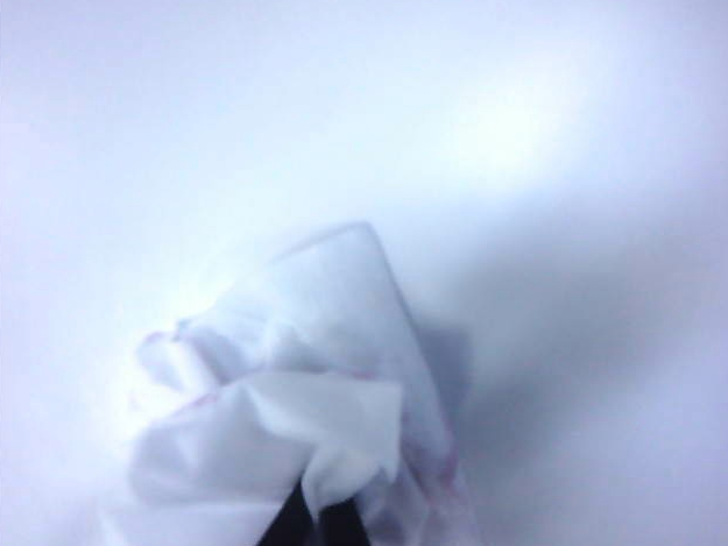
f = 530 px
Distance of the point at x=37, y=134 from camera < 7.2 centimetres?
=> No.
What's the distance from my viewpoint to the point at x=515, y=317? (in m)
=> 0.103 metres.
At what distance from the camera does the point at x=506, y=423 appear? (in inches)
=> 4.2 inches.
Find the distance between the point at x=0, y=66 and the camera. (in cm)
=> 11.6 centimetres.
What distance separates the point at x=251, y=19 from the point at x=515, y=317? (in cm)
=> 7.8 centimetres.
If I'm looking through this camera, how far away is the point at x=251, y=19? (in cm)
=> 10.4 centimetres.
